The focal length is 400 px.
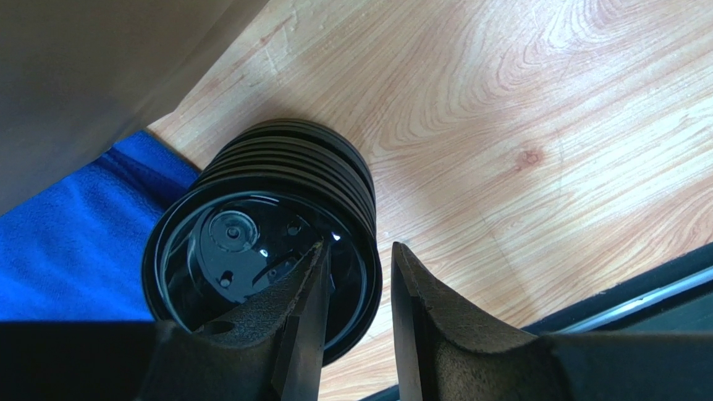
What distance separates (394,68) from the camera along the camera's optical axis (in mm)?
210

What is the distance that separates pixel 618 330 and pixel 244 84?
300 mm

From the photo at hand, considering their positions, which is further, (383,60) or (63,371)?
(383,60)

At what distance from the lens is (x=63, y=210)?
0.722ft

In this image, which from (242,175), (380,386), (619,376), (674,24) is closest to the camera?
(619,376)

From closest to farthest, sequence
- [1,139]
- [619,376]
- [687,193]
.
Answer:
[619,376] → [1,139] → [687,193]

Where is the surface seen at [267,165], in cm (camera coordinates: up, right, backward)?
(1.3, -3.4, -15.4)

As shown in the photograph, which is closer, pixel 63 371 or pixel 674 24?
pixel 63 371

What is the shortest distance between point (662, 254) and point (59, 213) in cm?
36.3

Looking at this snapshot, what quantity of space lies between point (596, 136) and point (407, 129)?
0.347ft

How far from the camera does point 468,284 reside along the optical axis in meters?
0.27

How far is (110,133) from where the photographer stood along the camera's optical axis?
0.15 metres

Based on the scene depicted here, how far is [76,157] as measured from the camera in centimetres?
13.6

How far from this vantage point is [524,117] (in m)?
0.22

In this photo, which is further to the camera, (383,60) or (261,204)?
(383,60)

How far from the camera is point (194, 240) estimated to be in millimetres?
158

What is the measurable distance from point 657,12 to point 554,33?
4.9cm

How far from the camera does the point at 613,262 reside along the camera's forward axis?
0.26 metres

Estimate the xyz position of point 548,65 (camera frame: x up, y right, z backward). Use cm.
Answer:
(7.0, 9.9, -20.6)

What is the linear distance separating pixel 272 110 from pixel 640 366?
21.4cm

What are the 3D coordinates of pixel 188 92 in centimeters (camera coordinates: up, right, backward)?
(5.8, -9.0, -21.6)

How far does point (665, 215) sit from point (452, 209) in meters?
0.13

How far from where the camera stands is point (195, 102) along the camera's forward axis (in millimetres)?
222
